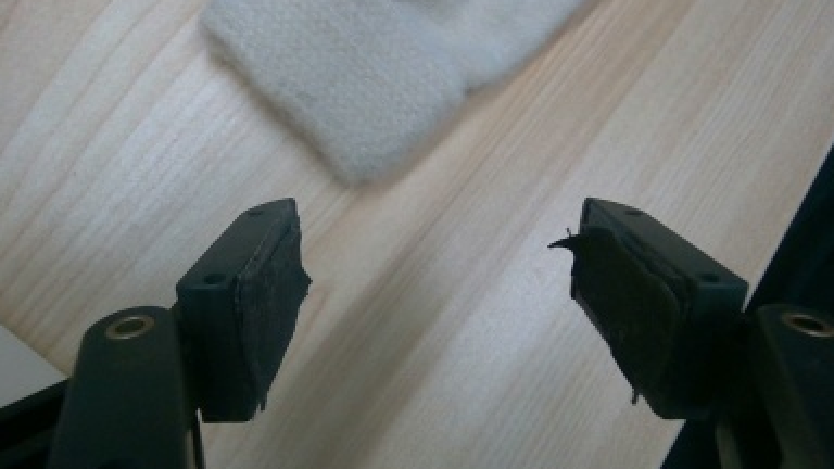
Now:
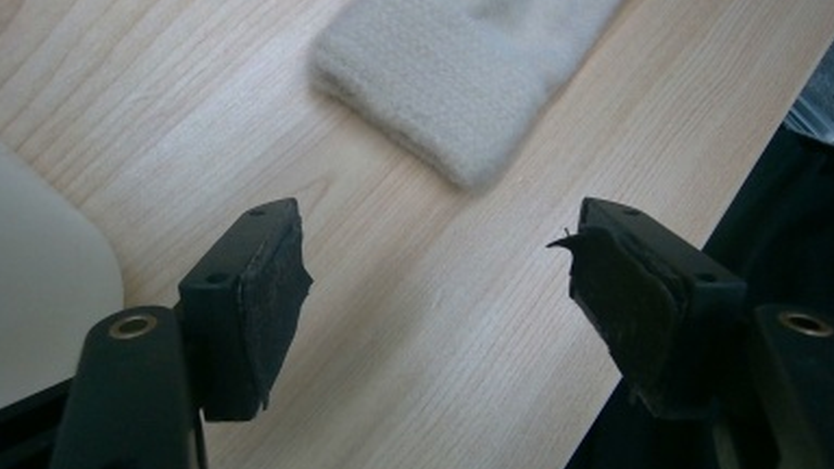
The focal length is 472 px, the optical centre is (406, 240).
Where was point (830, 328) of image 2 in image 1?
on the gripper
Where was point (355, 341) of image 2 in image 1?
out of view
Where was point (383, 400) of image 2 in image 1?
out of view
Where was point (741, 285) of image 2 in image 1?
on the gripper
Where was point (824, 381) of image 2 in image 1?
on the gripper
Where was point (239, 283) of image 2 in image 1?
on the gripper
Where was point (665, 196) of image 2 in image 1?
hidden
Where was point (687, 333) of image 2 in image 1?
on the gripper
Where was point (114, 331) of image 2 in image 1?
on the gripper
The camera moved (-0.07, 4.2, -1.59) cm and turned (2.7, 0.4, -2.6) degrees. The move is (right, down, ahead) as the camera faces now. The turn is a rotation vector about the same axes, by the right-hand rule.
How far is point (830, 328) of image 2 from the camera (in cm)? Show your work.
Same point in image 1: it moves with the camera, so can't triangulate
Depth by eye: about 6.7 cm
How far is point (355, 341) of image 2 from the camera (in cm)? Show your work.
Same point in image 1: out of view, so can't triangulate
Depth by eye: about 15.1 cm
